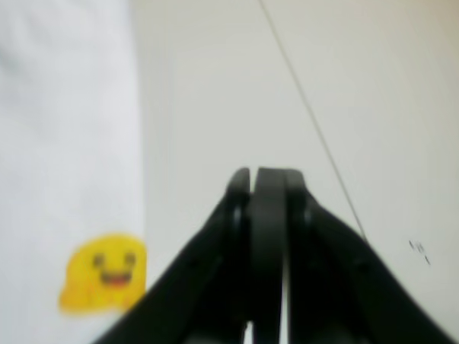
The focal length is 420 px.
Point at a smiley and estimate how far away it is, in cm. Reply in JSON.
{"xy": [107, 265], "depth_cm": 17.8}
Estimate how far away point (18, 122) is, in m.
0.197
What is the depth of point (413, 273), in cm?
23.9
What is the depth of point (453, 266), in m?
0.255
